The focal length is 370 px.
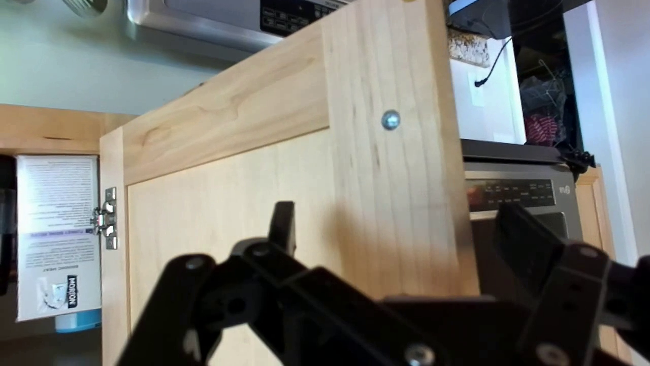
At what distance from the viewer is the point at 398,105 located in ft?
0.53

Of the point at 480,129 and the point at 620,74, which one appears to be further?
the point at 620,74

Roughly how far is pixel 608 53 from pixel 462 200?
288.9cm

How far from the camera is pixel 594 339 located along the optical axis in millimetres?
73

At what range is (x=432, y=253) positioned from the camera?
0.489ft

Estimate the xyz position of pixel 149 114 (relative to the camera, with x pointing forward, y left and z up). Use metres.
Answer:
(0.303, 0.145, 0.057)

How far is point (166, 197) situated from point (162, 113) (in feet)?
0.22

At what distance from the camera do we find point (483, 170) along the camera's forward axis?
696 mm

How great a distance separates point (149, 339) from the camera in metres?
0.08

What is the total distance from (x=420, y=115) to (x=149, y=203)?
248mm

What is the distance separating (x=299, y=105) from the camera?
0.20 m

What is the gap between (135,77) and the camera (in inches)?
27.25

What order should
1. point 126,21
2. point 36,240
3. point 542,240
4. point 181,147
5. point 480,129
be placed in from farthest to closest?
point 480,129
point 126,21
point 36,240
point 181,147
point 542,240

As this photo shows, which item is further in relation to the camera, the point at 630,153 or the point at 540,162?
the point at 630,153

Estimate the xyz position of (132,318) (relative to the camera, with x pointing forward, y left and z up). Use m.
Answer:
(0.340, 0.177, -0.123)

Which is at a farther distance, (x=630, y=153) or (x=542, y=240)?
(x=630, y=153)

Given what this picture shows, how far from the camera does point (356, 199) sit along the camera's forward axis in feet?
0.57

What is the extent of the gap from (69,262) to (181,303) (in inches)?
15.02

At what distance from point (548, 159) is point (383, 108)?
801 mm

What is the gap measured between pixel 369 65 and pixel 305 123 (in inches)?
1.80

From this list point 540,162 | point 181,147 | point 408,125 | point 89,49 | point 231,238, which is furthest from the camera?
point 540,162

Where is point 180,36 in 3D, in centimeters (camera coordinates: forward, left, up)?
(61.8, 24.4, 24.4)

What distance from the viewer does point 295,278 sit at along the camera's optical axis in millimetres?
94
